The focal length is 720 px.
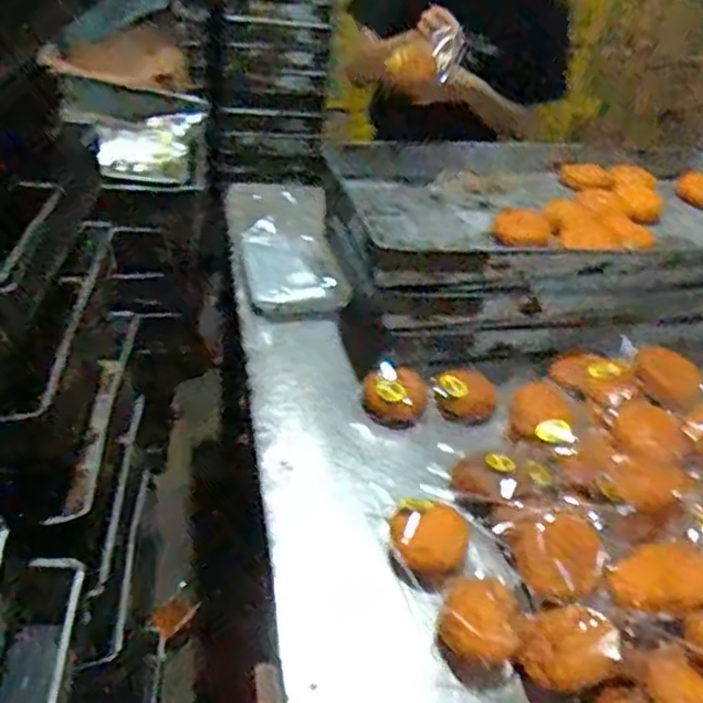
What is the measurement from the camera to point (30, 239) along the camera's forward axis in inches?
24.03

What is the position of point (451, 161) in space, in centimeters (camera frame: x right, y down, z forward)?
(19.0, -36.0, 137.4)

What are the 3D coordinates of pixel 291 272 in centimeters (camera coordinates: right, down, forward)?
(-10.2, -13.4, 122.6)

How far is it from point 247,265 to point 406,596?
67.5cm

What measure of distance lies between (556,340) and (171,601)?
1.02 m

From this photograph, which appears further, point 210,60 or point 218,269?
point 210,60

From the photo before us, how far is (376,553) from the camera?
2.682ft

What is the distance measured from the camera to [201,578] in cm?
163.6

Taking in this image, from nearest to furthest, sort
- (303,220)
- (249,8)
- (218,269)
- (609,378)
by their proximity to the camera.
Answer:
(609,378)
(303,220)
(218,269)
(249,8)

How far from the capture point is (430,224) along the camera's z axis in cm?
119.3

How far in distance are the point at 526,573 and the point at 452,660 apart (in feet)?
0.40

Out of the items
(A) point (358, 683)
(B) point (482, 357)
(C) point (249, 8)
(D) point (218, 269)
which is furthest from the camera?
(C) point (249, 8)

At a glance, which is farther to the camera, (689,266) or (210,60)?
(210,60)

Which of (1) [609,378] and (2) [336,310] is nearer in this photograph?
(1) [609,378]

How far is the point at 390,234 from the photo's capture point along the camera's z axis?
1.16 meters

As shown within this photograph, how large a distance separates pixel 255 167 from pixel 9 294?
7.380 ft

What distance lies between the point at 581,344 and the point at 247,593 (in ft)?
3.10

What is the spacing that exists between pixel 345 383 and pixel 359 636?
0.39m

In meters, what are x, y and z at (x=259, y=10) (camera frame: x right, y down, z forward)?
(-0.288, -1.065, 2.263)

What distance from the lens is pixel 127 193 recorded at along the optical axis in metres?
0.97

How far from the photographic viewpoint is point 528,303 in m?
1.12

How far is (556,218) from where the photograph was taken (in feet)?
3.80

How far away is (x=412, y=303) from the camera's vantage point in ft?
3.61
